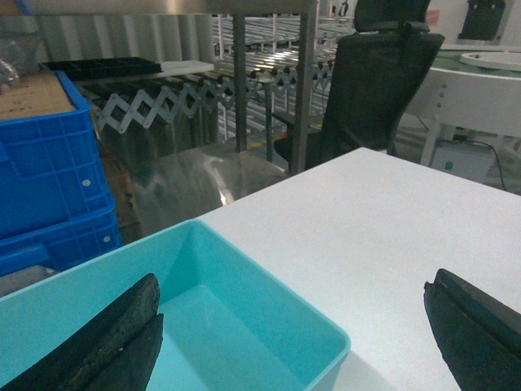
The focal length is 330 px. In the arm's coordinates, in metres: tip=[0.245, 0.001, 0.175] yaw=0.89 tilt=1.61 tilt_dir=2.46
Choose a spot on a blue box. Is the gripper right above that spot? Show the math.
Blue box: at (269, 302)
Where the gripper would land: below the image
Error right in the image ≈ -0.008 m
Error up in the image ≈ 0.165 m
Image right, in the arm's axes = (cos(yaw), sin(yaw)) = (cos(0.89), sin(0.89)) = (0.629, 0.777)
Image up, in the arm's axes = (-sin(yaw), cos(yaw)) = (-0.777, 0.629)
Move = error right * image right + error up * image up = -0.008 * (0.629, 0.777) + 0.165 * (-0.777, 0.629) = (-0.133, 0.098) m
Goal = tip + move = (0.245, 0.001) + (-0.133, 0.098) = (0.112, 0.099) m
Length of the move = sqrt((-0.133)^2 + 0.098^2) = 0.165 m
Lined up (within 0.02 m)? 0.165 >= 0.02, so no
